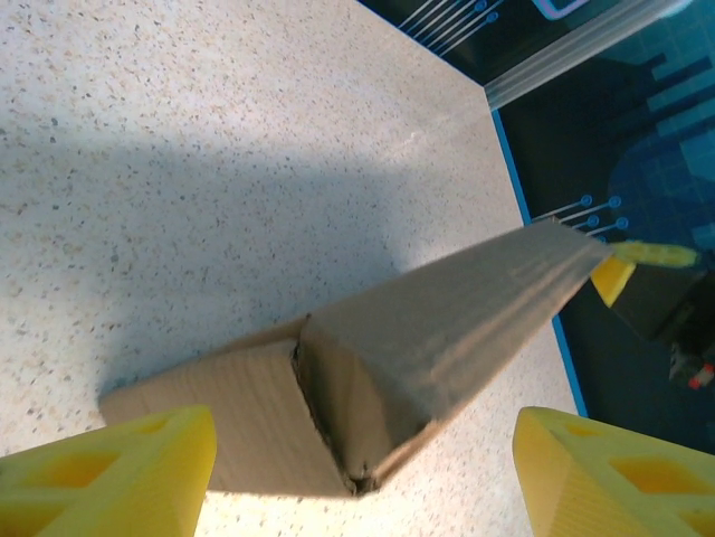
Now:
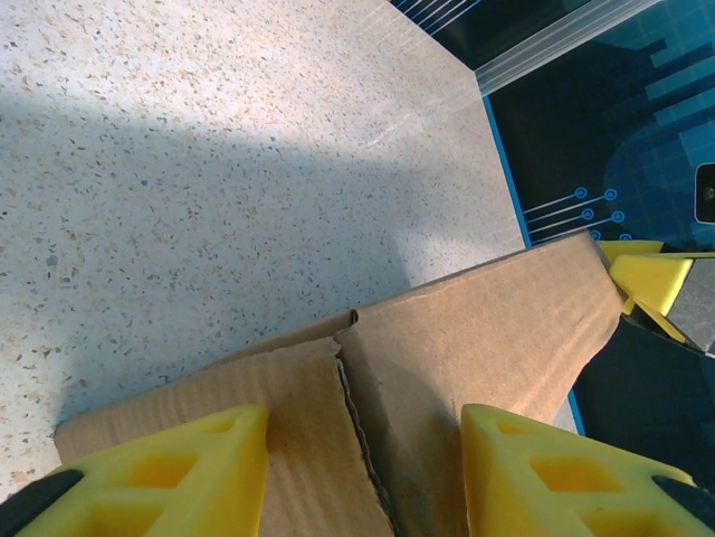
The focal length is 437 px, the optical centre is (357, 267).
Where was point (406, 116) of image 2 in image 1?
[412, 133]
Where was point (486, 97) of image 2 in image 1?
[496, 111]
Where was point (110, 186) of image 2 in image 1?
[156, 201]
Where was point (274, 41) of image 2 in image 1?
[290, 75]
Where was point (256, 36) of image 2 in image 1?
[274, 71]
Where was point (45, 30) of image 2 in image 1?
[110, 82]
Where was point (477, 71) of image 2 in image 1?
[486, 86]
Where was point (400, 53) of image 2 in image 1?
[408, 75]
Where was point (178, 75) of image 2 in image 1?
[209, 109]
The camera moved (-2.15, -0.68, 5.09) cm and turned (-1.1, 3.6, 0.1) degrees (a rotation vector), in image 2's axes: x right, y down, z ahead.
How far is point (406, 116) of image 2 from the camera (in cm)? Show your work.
Match in image 1: (412, 133)
Lens distortion: small
With the camera's turn undone = (412, 133) rotated by (1.1, -3.6, -0.1) degrees = (384, 125)
Shift in x = 384 - 406 = -22 px
Pixels from centre = 384 - 357 = 27 px
Depth = (focal length * move right - pixels from centre * move ahead) / shift = (437 * (-2.15) - 27 * 5.09) / (-22) = (-939.55 - 137.43) / (-22) = -1076.98 / (-22) = 49.0 cm
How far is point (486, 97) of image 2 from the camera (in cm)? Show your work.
Match in image 1: (496, 111)
Lens distortion: small
With the camera's turn undone = (496, 111) rotated by (1.1, -3.6, -0.1) degrees = (467, 104)
Shift in x = 467 - 486 = -19 px
Pixels from centre = 467 - 357 = 110 px
Depth = (focal length * move right - pixels from centre * move ahead) / shift = (437 * (-2.15) - 110 * 5.09) / (-19) = (-939.55 - 559.9) / (-19) = -1499.45 / (-19) = 78.9 cm
